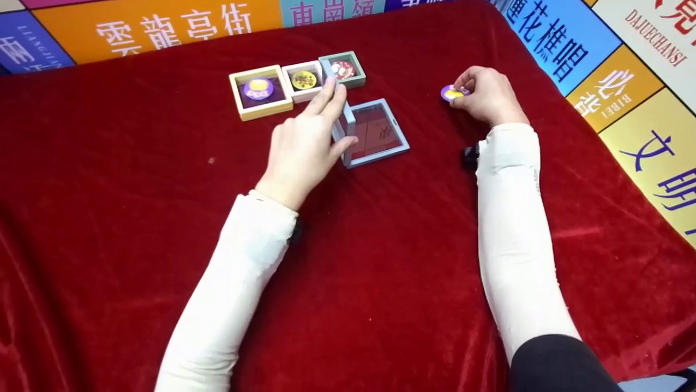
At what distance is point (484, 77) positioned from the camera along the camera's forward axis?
0.435 meters

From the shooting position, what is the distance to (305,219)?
0.412m

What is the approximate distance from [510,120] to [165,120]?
52.6cm

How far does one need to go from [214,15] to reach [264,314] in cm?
53.9

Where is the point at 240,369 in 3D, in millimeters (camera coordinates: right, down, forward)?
(-126, 202, 329)

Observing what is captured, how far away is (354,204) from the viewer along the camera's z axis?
16.89 inches

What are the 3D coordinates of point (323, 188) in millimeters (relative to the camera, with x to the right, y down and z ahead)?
(-37, -12, 436)

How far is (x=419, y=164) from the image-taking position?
46.6 centimetres

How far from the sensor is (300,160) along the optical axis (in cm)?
30.8

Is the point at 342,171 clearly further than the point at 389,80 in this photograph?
No

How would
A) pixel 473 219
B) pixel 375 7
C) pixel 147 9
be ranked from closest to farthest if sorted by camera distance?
pixel 473 219, pixel 147 9, pixel 375 7

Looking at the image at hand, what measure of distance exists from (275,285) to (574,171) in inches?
20.03

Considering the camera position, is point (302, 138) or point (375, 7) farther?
point (375, 7)

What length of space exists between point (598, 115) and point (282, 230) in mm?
651

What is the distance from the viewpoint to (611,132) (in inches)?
23.96

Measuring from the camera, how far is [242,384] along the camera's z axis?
0.325m

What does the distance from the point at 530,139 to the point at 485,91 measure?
0.096 meters

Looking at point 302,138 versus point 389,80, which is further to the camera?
point 389,80

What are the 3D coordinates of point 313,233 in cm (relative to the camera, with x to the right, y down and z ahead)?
(-5.0, 5.2, 40.4)

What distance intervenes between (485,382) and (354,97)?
467mm

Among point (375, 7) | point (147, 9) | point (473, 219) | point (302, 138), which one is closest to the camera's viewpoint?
point (302, 138)

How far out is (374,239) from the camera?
409 millimetres

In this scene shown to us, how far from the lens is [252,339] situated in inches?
13.45
